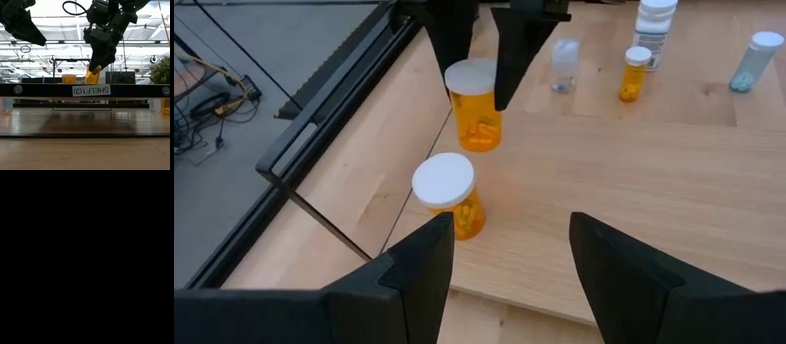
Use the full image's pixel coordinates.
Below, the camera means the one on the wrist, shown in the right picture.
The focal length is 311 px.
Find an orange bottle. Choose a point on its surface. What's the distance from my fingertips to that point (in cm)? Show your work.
Where the fingertips would meet: pixel (511, 228), depth ≈ 11.0 cm
Orange bottle: pixel (476, 107), depth ≈ 23.9 cm
Ahead = object depth - fingertip depth = 23.9 - 11.0 = 12.9 cm
Right of the fingertips ≈ -1.5 cm
Down from the fingertips ≈ -7.1 cm
Straight-line distance = √(ahead² + right² + down²) = √(12.9² + (-1.5)² + (-7.1)²) = 14.8 cm
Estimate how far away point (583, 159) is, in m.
0.290
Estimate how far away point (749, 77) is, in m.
0.347
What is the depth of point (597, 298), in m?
0.085
